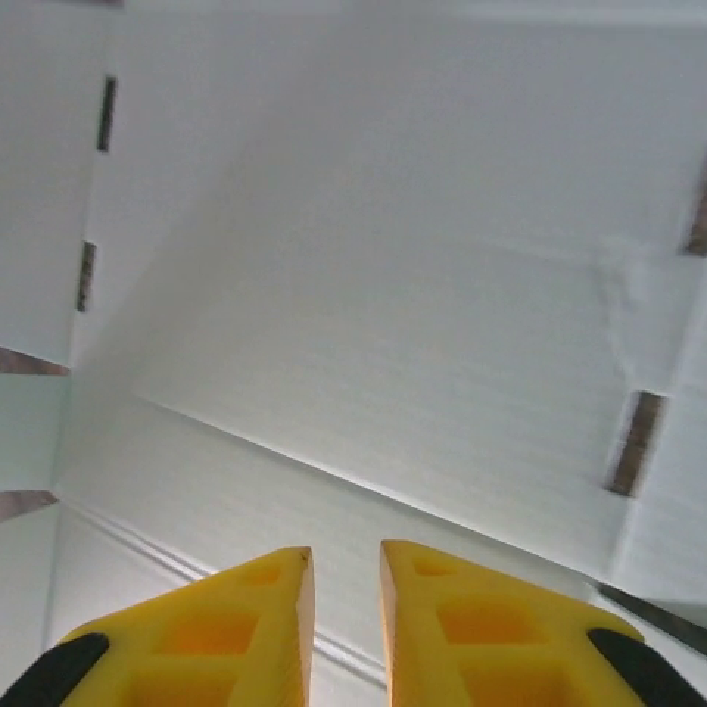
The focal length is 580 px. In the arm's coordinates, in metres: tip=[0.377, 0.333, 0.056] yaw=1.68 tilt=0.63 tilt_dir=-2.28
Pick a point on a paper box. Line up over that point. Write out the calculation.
Paper box: pixel (413, 242)
Where the gripper would land: (420, 514)
Error right in the picture ≈ 0.000 m
Error up in the picture ≈ 0.059 m
Picture right, in the arm's axes = (cos(yaw), sin(yaw)) = (cos(1.68), sin(1.68)) = (-0.109, 0.994)
Picture up, in the arm's axes = (-sin(yaw), cos(yaw)) = (-0.994, -0.109)
Move = error right * picture right + error up * picture up = 0.000 * (-0.109, 0.994) + 0.059 * (-0.994, -0.109) = (-0.059, -0.006) m
Goal = tip + move = (0.377, 0.333) + (-0.059, -0.006) = (0.318, 0.327) m
Length of the move = sqrt((-0.059)^2 + (-0.006)^2) = 0.059 m
Lined up to begin with (within 0.02 m)? 0.059 >= 0.02, so no
